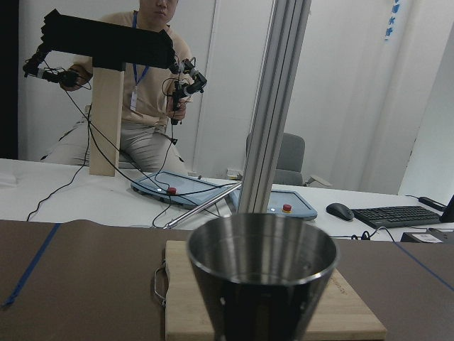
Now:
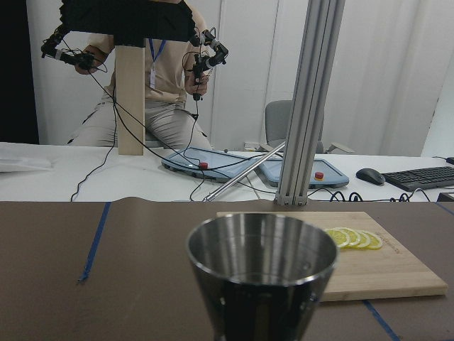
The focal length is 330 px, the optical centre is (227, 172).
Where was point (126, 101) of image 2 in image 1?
[100, 122]
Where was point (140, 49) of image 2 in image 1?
[118, 72]
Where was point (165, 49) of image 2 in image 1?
[148, 74]
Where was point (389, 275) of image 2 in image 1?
[328, 317]
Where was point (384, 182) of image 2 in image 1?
[352, 218]
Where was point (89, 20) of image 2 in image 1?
[68, 41]
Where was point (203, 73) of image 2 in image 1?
[181, 100]
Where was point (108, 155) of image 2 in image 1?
[76, 174]
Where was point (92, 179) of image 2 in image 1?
[55, 198]
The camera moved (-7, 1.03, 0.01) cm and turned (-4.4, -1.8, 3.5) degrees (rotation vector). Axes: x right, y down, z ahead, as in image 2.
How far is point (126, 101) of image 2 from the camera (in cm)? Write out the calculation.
Match in image 1: (100, 122)
Lens distortion: small
Without the rotation = (100, 122) rotated by (4.4, 1.8, -3.5) degrees = (107, 104)
Shift in x = 107 - 126 = -19 px
Pixels from centre = 107 - 227 = -120 px
Depth = (focal length × move right - pixels from centre × move ahead) / shift = (330 × (-7) - (-120) × 0.01) / (-19) = (-2310 - (-1.2)) / (-19) = -2308.8 / (-19) = 121.5 cm
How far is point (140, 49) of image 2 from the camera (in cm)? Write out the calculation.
Match in image 1: (118, 72)
Lens distortion: small
Without the rotation = (118, 72) rotated by (4.4, 1.8, -3.5) degrees = (120, 52)
Shift in x = 120 - 140 = -20 px
Pixels from centre = 120 - 227 = -107 px
Depth = (focal length × move right - pixels from centre × move ahead) / shift = (330 × (-7) - (-107) × 0.01) / (-20) = (-2310 - (-1.07)) / (-20) = -2308.93 / (-20) = 115.4 cm
